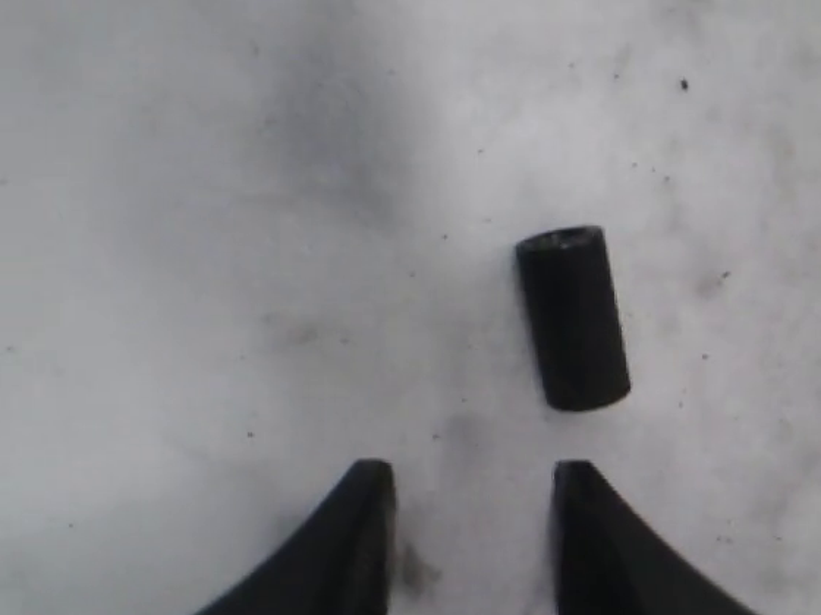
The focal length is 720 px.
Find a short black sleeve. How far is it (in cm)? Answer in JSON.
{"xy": [571, 315], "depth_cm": 13.9}
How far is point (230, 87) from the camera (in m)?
0.13
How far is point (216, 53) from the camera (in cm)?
13.1
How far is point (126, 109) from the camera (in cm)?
13.0
